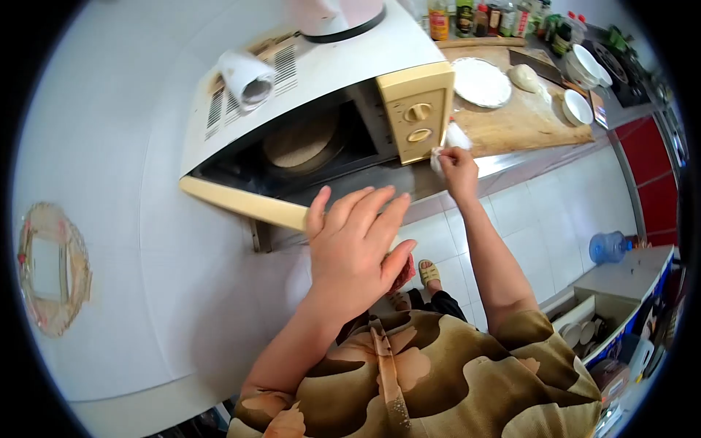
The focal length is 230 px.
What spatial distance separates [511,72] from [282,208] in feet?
2.426

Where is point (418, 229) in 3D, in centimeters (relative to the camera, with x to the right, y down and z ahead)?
(48.8, 9.7, 171.8)

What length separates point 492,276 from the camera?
0.294m

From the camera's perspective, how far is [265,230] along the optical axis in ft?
1.990

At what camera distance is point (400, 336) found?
0.273 meters

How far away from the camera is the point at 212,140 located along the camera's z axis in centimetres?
31.9

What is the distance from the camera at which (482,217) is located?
340 millimetres

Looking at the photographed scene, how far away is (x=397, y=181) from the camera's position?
1.720 ft

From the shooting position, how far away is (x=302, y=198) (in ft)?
1.958

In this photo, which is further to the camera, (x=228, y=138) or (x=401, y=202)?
(x=228, y=138)

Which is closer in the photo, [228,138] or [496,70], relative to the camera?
[228,138]

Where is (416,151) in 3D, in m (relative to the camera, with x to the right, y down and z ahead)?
(0.126, -0.136, 0.441)

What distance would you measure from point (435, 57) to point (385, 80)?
0.080 metres

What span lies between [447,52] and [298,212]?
0.677 meters

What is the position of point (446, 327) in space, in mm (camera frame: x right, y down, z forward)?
(116, 141, 245)

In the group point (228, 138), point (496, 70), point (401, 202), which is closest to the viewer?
point (401, 202)

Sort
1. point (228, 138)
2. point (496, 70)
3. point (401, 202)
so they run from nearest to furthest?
1. point (401, 202)
2. point (228, 138)
3. point (496, 70)

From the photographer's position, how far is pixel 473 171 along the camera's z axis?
391 mm

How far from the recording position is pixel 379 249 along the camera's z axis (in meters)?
0.198

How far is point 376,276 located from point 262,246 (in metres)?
0.472

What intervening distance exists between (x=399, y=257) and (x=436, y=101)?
232 millimetres

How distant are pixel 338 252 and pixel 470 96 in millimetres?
555
